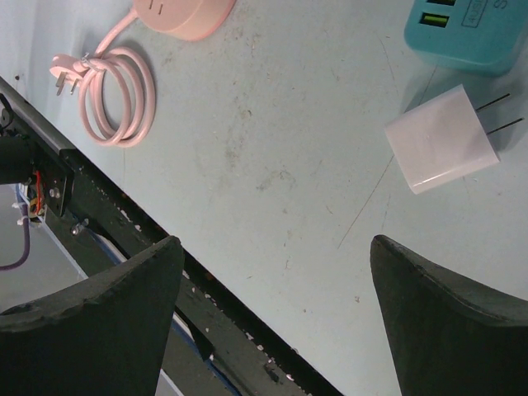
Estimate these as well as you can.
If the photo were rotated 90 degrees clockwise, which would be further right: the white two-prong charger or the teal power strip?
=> the teal power strip
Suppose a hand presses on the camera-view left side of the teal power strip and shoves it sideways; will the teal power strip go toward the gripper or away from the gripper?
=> away from the gripper
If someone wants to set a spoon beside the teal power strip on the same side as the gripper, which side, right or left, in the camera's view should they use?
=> left
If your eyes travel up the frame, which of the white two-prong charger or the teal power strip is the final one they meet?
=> the teal power strip
